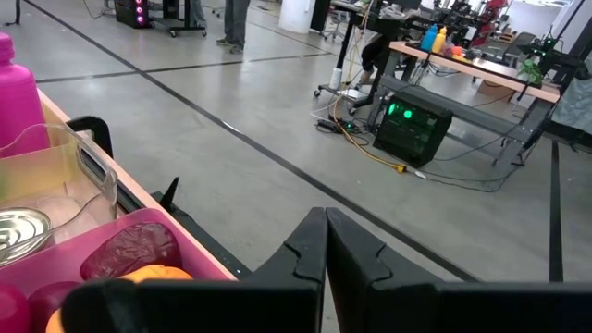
distance from camera to the spot at pixel (568, 215): 2.53 meters
depth reading for the spot at pixel (524, 81): 2.15 meters
the spot at pixel (489, 68) distance from lens: 2.25 meters
the spot at pixel (122, 124) depth estimate: 2.25 meters
measured depth of the spot at pixel (145, 136): 2.17 meters
the spot at pixel (214, 241) camera depth: 0.85 meters
d(the spot at pixel (326, 292), the spot at pixel (568, 215)): 2.45 meters
range the spot at pixel (145, 136) to the spot at pixel (214, 241): 1.63 meters
